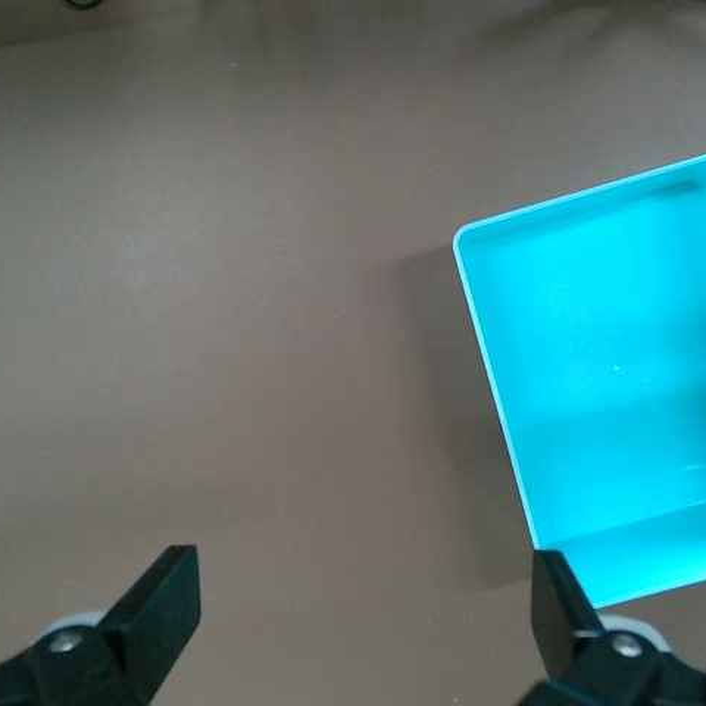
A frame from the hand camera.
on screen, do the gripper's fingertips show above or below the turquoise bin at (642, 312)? Below.
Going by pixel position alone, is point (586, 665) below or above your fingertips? Below.
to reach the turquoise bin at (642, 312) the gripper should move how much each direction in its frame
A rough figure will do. 9 inches right, 2 inches up and 14 inches forward.
